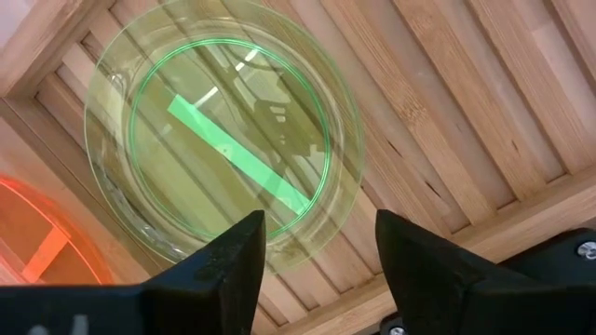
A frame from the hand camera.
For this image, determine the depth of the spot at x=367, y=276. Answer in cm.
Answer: 17.6 cm
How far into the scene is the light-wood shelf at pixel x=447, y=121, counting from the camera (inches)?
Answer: 5.7 in
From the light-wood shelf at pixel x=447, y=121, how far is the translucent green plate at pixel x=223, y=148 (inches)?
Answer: 4.4 in
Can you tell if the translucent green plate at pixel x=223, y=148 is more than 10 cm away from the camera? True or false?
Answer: true
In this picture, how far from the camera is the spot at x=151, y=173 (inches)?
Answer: 6.6 in
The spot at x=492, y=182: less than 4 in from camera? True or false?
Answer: false
